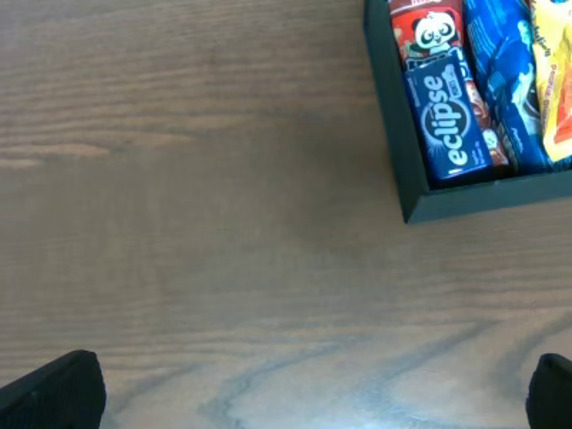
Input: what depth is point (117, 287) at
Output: Roughly 37.0cm
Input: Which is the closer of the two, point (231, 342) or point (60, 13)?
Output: Point (231, 342)
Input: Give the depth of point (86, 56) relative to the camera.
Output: Roughly 42.7cm
